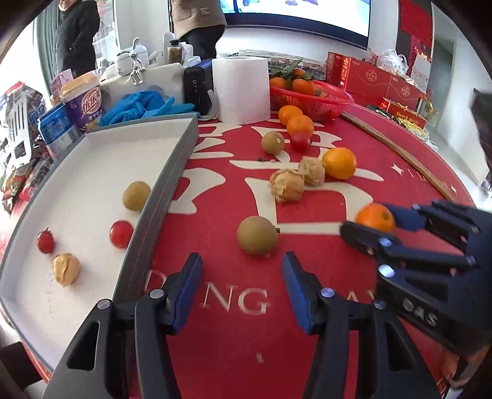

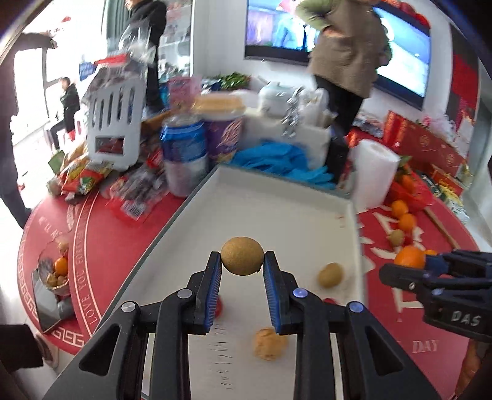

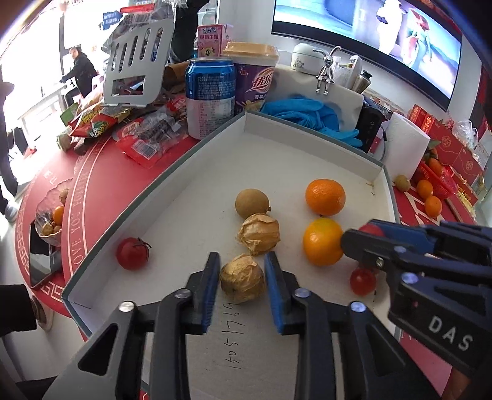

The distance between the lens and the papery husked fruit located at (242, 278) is 10.0 cm.
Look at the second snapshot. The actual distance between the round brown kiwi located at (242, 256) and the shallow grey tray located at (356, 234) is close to 15.9 cm.
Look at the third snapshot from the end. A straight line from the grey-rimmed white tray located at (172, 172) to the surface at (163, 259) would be 7.7 cm long.
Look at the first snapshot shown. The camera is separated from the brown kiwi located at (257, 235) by 11.6 cm.
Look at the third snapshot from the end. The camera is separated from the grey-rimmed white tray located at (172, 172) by 15.8 cm.
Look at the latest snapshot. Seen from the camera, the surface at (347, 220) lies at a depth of 16.9 cm.
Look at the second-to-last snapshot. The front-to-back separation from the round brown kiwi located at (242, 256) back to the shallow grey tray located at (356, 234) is 8.5 cm.
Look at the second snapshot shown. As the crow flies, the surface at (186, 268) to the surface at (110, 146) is 23.6 cm.
